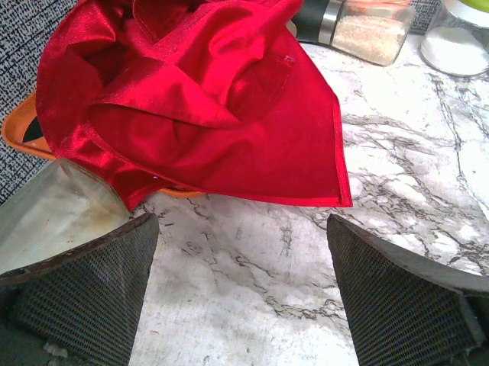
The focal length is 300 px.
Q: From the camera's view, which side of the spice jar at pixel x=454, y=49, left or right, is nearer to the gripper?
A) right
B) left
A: B) left
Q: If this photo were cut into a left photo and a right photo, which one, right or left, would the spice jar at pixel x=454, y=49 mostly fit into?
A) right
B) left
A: A) right
